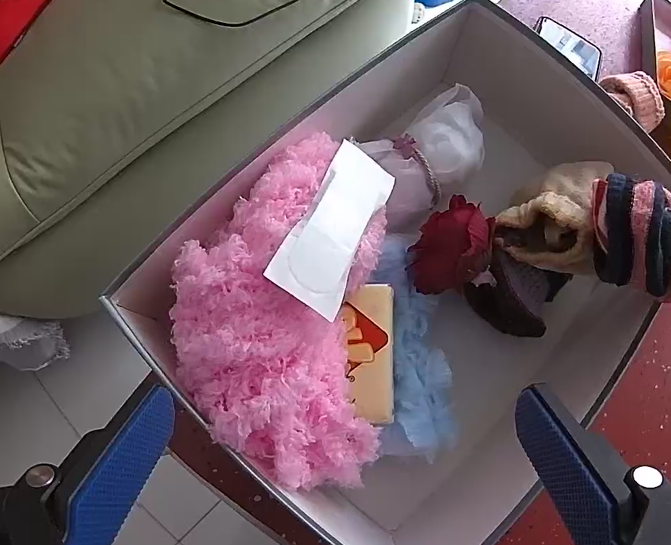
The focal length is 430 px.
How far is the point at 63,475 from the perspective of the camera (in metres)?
0.064

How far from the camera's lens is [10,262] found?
450 mm

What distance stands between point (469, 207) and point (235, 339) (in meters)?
0.136

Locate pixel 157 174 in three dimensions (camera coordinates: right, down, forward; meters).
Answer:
(-0.239, -0.130, 0.526)

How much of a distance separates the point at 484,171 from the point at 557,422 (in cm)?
24.2

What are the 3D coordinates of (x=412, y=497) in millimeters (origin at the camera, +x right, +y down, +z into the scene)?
(48, 143, 241)

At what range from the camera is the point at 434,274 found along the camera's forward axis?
8.58 inches

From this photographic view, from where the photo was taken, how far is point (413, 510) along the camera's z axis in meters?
0.239

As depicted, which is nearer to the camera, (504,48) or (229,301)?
(229,301)

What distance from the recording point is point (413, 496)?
0.790 ft

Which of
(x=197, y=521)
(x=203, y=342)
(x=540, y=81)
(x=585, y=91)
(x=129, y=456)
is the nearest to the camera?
(x=129, y=456)

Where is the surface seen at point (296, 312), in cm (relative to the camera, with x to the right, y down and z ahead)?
(-1.5, 1.5, 16.0)

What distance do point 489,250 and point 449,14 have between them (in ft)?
0.476

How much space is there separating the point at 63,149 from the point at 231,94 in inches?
9.10

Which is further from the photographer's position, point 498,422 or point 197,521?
point 197,521

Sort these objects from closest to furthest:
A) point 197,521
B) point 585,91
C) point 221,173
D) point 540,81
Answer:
point 585,91 < point 540,81 < point 221,173 < point 197,521

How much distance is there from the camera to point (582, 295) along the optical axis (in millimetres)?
272

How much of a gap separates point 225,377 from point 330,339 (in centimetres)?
4.7

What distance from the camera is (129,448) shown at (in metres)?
0.081

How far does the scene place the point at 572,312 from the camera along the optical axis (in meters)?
0.270

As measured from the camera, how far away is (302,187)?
17.8 cm

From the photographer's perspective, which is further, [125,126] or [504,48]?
[125,126]

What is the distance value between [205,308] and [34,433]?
3.093ft
